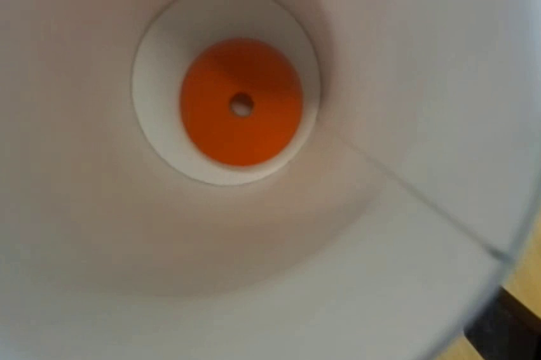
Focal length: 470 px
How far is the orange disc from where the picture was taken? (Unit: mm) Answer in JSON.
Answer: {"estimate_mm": 147}
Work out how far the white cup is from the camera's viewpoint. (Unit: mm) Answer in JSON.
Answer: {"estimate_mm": 83}
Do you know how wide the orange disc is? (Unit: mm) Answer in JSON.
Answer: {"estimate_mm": 38}
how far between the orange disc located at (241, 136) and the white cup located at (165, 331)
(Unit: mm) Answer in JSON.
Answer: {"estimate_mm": 81}
